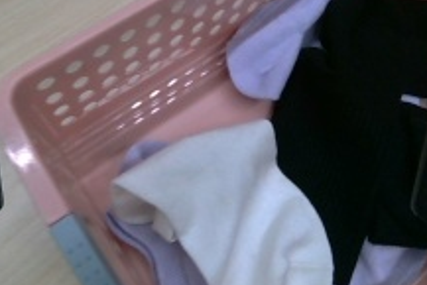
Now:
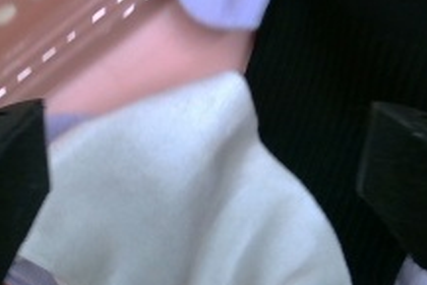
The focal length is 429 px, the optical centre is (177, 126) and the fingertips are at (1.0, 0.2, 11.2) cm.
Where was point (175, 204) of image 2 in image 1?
[233, 187]
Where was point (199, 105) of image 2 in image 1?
[247, 134]
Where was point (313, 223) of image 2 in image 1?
[308, 213]
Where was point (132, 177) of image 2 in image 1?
[210, 169]
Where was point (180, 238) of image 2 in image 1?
[233, 208]
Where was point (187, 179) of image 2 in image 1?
[240, 173]
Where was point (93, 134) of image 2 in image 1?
[190, 143]
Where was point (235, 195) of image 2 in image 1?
[262, 195]
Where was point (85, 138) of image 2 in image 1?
[186, 145]
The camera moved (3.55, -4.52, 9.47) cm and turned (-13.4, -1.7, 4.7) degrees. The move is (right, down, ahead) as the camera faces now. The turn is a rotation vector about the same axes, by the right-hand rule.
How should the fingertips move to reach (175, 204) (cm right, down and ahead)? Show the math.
Same point in image 1: (233, 187)
Lens distortion: small
With the camera's turn undone = (233, 187) rotated by (13.4, 1.7, -4.7) degrees = (246, 81)
Parallax in y = 81 - 204 = -123 px
Pixels from centre = 81 - 126 = -45 px
Depth = (focal length × move down - pixels from centre × move ahead) / parallax = (429 × (-4.52) - (-45) × 9.47) / (-123) = (-1939.08 - (-426.15)) / (-123) = -1512.93 / (-123) = 12.3 cm
Right of the camera = (x - centre x) × depth / focal length = (175 - 177) × 12.3 / 429 = -0.1 cm
Down from the camera = (y - centre y) × depth / focal length = (204 - 126) × 12.3 / 429 = 2.2 cm
Offset = (right, down, depth) - fingertips = (-0.1, 2.2, 12.3) - (1.0, 0.2, 11.2) = (-1.1, 2.0, 1.1) cm
Would the fingertips close on that exact spot? no
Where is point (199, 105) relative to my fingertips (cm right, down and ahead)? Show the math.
Same point in image 1: (247, 134)
Lens distortion: small
With the camera's turn undone = (247, 134) rotated by (13.4, 1.7, -4.7) degrees = (258, 26)
Parallax in y = 26 - 105 = -79 px
Pixels from centre = 26 - 126 = -100 px
Depth = (focal length × move down - pixels from centre × move ahead) / parallax = (429 × (-4.52) - (-100) × 9.47) / (-79) = (-1939.08 - (-947)) / (-79) = -992.08 / (-79) = 12.6 cm
Right of the camera = (x - centre x) × depth / focal length = (199 - 177) × 12.6 / 429 = 0.6 cm
Down from the camera = (y - centre y) × depth / focal length = (105 - 126) × 12.6 / 429 = -0.6 cm
Offset = (right, down, depth) - fingertips = (0.6, -0.6, 12.6) - (1.0, 0.2, 11.2) = (-0.4, -0.8, 1.4) cm
Would the fingertips close on that exact spot? no
